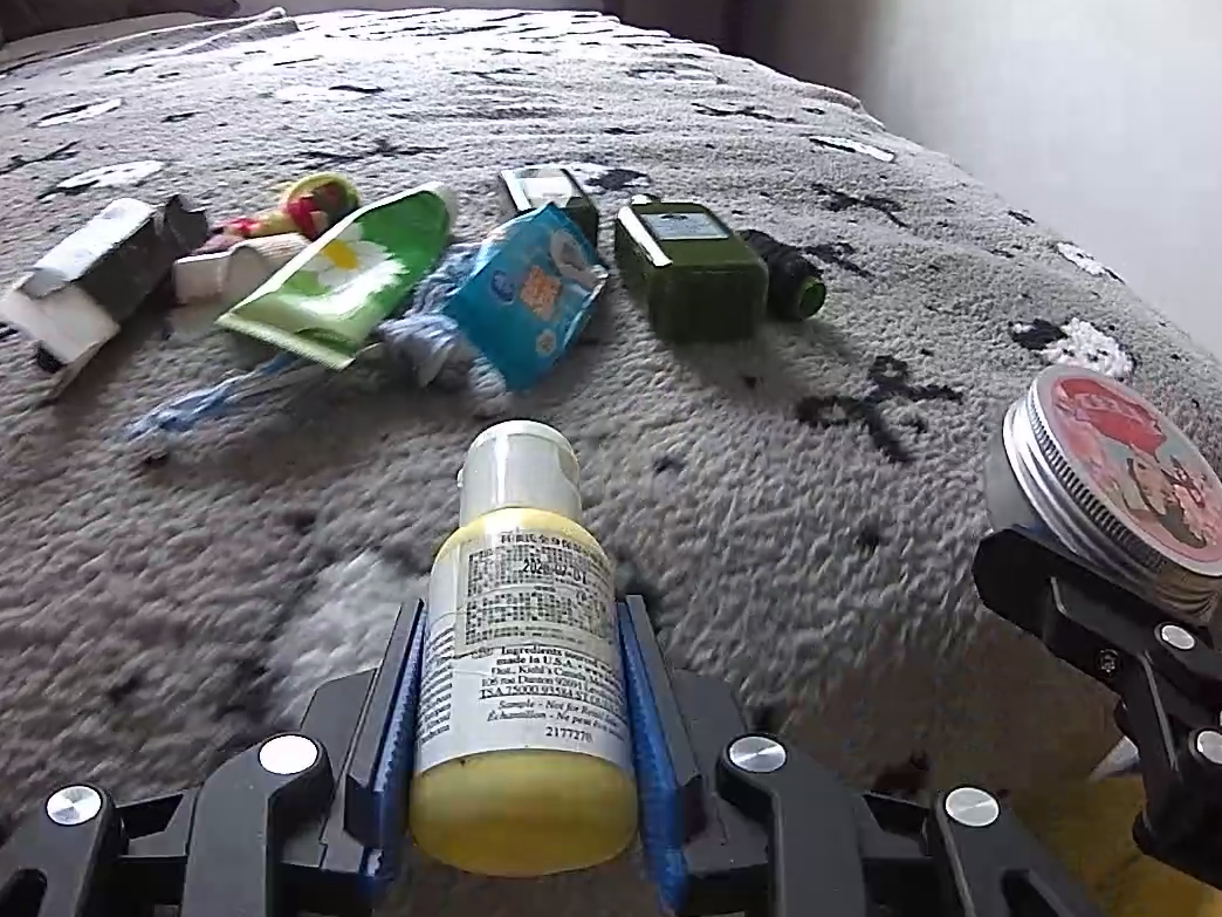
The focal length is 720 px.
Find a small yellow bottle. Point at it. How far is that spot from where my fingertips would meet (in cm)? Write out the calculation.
Where the fingertips would meet: pixel (525, 625), depth ≈ 13.1 cm
Small yellow bottle: pixel (521, 748), depth ≈ 8.0 cm
Ahead = object depth - fingertip depth = 8.0 - 13.1 = -5.1 cm
Right of the fingertips ≈ 0.0 cm
Down from the fingertips ≈ 0.2 cm
Total distance = sqrt(ahead^2 + right^2 + down^2) = sqrt((-5.1)^2 + 0.0^2 + 0.2^2) = 5.1 cm
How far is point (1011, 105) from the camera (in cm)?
109.0
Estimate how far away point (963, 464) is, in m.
0.22
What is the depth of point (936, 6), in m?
1.18
